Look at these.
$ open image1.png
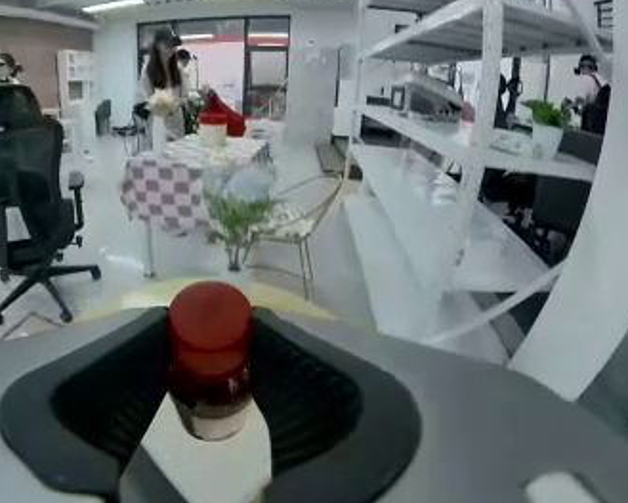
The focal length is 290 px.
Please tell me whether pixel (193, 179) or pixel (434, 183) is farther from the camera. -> Pixel (434, 183) is the more distant one.
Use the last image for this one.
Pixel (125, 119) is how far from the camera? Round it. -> Roughly 4.4 metres from the viewpoint.
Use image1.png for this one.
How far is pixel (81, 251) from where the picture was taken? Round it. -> 1.6 metres or so.
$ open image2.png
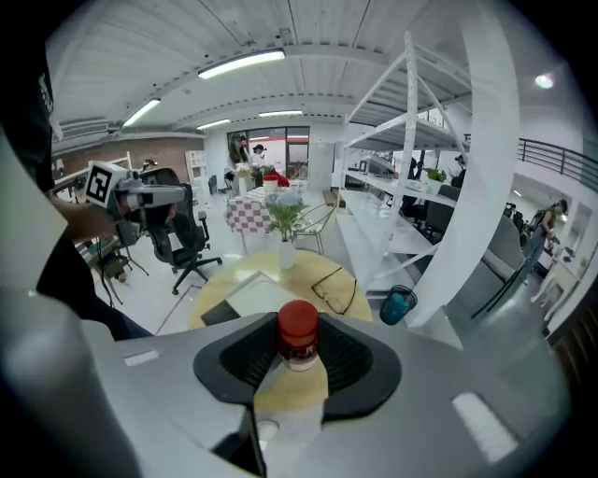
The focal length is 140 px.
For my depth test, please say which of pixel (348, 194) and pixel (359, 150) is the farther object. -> Looks like pixel (359, 150).
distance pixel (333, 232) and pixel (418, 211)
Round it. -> Close to 1.3 metres.
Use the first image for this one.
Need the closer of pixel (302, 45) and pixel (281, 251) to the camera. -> I'd say pixel (281, 251).
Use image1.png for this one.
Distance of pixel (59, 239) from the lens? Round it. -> Depth: 1.0 metres.
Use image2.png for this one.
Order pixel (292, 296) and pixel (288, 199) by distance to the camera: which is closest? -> pixel (292, 296)
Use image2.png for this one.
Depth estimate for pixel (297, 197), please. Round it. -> The depth is 0.4 metres.
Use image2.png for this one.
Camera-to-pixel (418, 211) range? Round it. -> 1.5 metres or so.
